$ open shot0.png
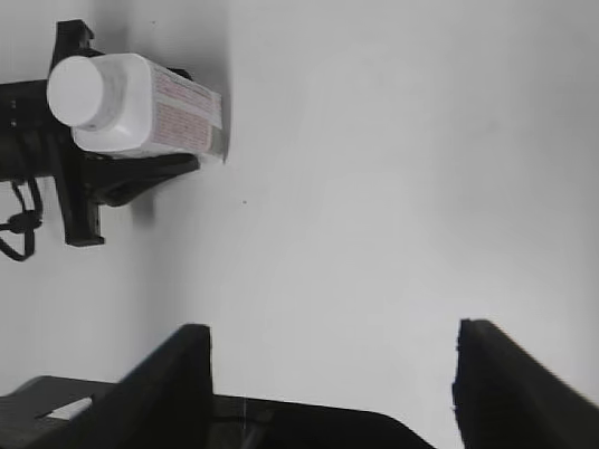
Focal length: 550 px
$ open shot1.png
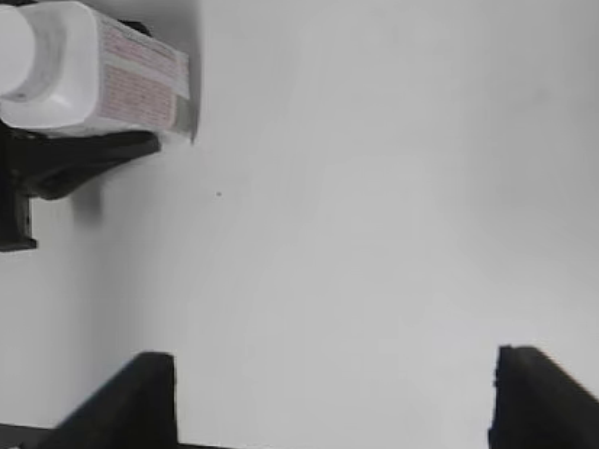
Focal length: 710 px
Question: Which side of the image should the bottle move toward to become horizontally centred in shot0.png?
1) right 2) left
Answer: 1

